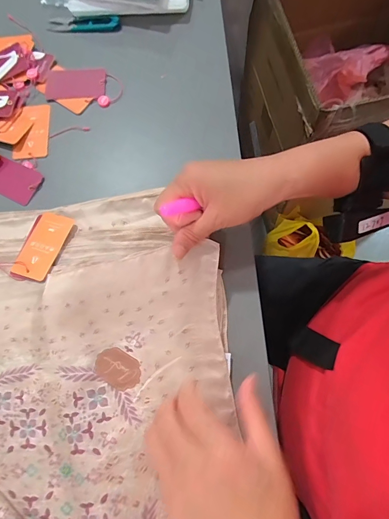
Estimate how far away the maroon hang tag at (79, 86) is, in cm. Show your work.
Edge pixels: (45, 85), (106, 83)
Actual size ≈ 8.0 cm
Size in pixels = √((106 - 45)² + (85 - 83)²) = 61 px
Focal length ≈ 340 px
Distance = focal length · actual size / size in pixels = 340 · 8.0 / 61 = 44.6 cm
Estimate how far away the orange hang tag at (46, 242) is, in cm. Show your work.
Edge pixels: (59, 214), (25, 278)
Actual size ≈ 8.3 cm
Size in pixels = √((59 - 25)² + (278 - 214)²) = 72 px
Distance = focal length · actual size / size in pixels = 340 · 8.3 / 72 = 39.2 cm
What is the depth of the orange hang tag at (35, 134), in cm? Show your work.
Edge pixels: (32, 105), (30, 159)
Actual size ≈ 6.9 cm
Size in pixels = √((32 - 30)² + (159 - 105)²) = 54 px
Distance = focal length · actual size / size in pixels = 340 · 6.9 / 54 = 43.4 cm
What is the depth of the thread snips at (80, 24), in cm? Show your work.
Edge pixels: (50, 25), (121, 23)
Actual size ≈ 10.1 cm
Size in pixels = √((121 - 50)² + (25 - 23)²) = 71 px
Distance = focal length · actual size / size in pixels = 340 · 10.1 / 71 = 48.4 cm
